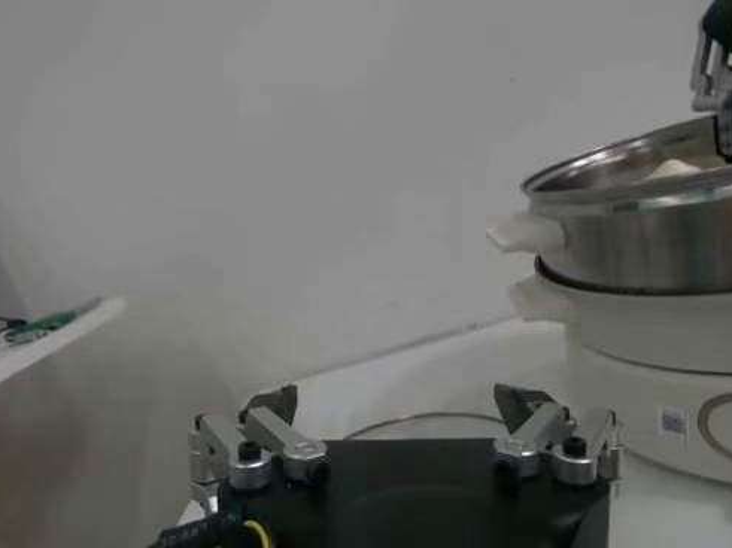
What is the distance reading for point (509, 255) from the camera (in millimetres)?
703

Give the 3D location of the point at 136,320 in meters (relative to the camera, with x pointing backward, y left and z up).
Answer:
(-0.752, 0.352, -0.072)

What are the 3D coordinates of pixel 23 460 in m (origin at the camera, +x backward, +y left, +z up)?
(-0.814, 0.573, -0.313)

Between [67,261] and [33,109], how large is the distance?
0.717 feet

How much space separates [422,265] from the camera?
2.337 ft

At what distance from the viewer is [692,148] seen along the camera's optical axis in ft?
1.53

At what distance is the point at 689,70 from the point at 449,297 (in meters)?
0.43

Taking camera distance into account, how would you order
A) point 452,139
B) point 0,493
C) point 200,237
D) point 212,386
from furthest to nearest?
point 0,493 → point 212,386 → point 200,237 → point 452,139

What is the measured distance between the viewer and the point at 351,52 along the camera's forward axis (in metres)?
0.65

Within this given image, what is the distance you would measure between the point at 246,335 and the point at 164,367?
144 millimetres

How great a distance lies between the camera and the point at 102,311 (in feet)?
1.93

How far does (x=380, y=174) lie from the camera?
0.69m

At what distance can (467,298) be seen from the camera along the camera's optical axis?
2.364ft

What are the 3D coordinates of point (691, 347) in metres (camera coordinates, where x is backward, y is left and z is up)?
(-0.299, -0.202, -0.046)

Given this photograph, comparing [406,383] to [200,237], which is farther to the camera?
[200,237]

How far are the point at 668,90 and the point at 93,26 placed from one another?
77.5 cm

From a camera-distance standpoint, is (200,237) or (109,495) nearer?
(200,237)

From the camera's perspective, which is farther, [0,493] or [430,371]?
[0,493]

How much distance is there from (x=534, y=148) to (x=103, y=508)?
90.0cm

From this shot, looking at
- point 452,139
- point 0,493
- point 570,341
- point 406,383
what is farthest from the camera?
point 0,493

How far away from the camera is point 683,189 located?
26.9 cm

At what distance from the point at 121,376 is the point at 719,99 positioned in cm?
81.4

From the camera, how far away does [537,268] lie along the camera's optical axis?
413 mm
